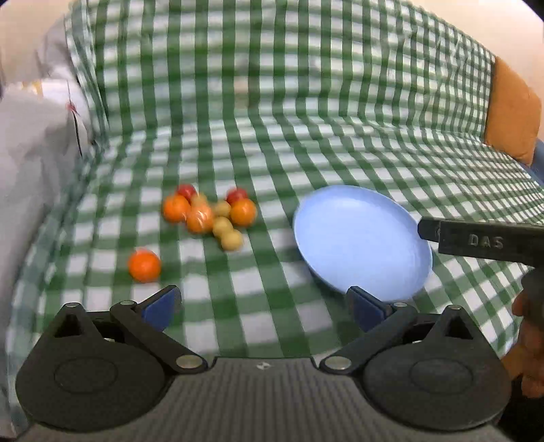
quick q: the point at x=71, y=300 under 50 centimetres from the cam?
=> Yes
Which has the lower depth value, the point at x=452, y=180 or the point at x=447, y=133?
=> The point at x=452, y=180
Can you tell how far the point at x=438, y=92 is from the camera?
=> 60.9 centimetres
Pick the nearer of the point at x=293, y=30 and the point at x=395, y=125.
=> The point at x=293, y=30
